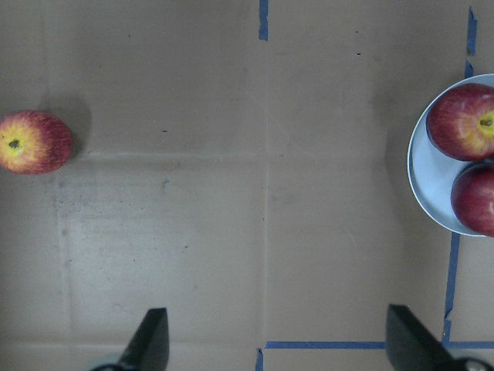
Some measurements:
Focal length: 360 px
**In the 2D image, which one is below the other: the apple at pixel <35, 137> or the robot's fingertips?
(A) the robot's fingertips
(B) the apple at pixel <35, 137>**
A

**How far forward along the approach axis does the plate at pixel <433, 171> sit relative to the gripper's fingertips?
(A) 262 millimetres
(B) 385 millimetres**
A

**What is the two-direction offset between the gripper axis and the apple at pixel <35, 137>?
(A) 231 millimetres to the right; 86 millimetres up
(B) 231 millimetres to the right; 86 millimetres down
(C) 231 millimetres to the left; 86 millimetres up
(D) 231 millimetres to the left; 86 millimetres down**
C

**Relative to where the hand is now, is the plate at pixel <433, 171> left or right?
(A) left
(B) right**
B

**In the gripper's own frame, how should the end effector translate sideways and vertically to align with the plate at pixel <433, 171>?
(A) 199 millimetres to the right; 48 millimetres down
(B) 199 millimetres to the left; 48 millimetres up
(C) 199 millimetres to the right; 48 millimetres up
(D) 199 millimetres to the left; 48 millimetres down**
C

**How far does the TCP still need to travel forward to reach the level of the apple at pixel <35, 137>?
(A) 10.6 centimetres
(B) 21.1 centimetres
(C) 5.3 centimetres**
B

